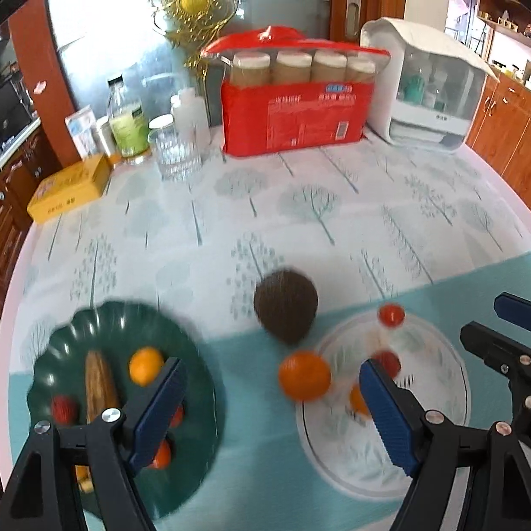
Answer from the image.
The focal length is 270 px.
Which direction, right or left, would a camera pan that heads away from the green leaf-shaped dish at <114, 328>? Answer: Right
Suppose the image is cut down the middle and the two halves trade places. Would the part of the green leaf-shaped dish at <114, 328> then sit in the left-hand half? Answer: No
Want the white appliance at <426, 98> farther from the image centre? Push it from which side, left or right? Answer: Left
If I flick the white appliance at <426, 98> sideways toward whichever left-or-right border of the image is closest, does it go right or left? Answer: Right
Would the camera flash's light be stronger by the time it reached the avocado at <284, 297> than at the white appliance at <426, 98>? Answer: Yes
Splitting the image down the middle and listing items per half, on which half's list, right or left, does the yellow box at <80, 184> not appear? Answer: Right
